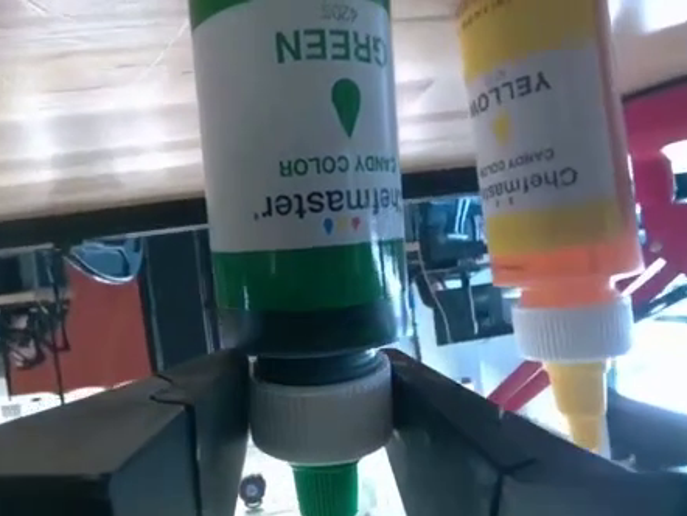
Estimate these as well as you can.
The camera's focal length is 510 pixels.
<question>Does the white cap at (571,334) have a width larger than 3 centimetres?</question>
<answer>nope</answer>
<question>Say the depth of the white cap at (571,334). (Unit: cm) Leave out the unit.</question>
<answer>12</answer>
